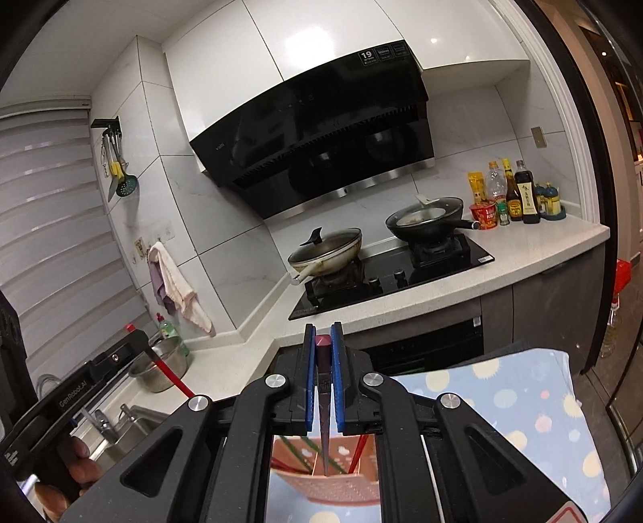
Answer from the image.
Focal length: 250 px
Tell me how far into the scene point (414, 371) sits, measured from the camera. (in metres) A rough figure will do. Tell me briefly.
0.77 metres, roughly.

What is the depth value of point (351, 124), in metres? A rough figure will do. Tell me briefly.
0.78 metres, roughly.

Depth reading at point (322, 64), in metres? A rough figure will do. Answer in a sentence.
I'd say 0.61 metres.

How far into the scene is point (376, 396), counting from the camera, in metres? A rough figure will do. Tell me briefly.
Looks like 0.07 metres.

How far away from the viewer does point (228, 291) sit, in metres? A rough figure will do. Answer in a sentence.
It's roughly 0.88 metres from the lens.

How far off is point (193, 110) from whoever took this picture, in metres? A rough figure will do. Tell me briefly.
Around 0.76 metres.

